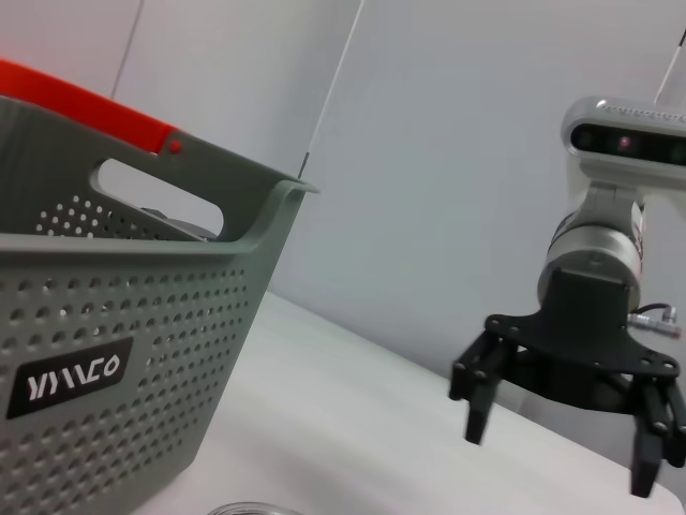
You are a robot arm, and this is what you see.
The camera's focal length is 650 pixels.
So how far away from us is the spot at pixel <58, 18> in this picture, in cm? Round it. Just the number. 48
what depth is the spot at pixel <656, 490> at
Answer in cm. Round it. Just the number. 71
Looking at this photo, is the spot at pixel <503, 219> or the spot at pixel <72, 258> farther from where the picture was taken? spot at pixel <503, 219>
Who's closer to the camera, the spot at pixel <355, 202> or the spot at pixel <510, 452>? spot at pixel <510, 452>
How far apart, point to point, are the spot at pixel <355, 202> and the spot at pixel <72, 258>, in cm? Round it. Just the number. 69
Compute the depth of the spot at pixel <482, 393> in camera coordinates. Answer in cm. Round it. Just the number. 38
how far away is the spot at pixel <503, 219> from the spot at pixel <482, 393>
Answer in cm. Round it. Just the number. 50
